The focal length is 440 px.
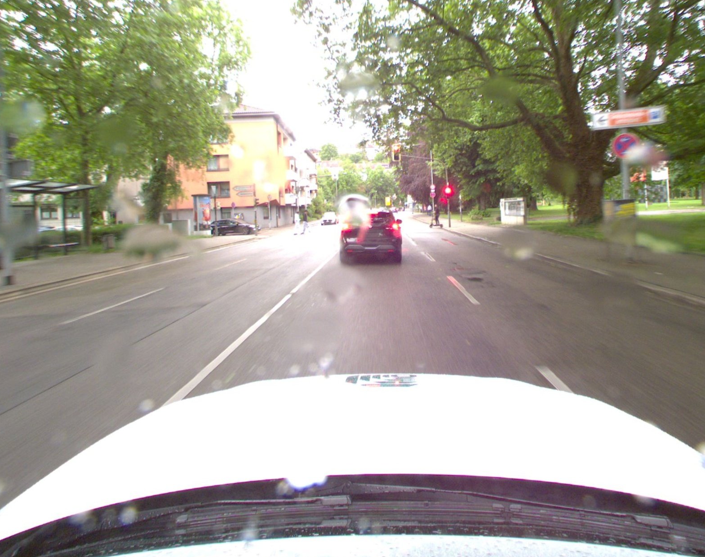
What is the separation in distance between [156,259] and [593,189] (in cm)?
1901

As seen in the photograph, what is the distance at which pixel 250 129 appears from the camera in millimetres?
44118

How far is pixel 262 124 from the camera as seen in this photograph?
43997 millimetres

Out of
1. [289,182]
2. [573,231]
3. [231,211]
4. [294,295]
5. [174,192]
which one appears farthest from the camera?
[289,182]

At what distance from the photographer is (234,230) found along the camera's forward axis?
33.0 metres

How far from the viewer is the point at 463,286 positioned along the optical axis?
8.56 meters

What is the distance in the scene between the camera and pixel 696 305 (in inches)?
257

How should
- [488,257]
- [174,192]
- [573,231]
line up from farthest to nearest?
[174,192] > [573,231] > [488,257]

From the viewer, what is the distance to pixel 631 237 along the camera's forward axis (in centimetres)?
1410

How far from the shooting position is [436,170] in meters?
44.3

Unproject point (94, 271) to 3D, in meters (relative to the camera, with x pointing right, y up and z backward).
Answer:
(-7.49, 0.27, -13.29)

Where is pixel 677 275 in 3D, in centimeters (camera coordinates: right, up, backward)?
(630, 6, -820)

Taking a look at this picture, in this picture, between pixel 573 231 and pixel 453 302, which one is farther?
pixel 573 231

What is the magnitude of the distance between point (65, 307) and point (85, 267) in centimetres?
633

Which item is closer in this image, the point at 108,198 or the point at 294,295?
the point at 294,295

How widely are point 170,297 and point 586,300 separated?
7580 millimetres

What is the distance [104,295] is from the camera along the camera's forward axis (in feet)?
31.5

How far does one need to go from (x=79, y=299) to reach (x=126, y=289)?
106cm

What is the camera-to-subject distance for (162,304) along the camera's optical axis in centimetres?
815

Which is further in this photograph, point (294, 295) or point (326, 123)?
point (326, 123)

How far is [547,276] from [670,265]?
9.00ft

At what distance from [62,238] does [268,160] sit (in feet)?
93.5

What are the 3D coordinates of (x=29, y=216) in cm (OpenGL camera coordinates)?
(-1184, 233, -1657)
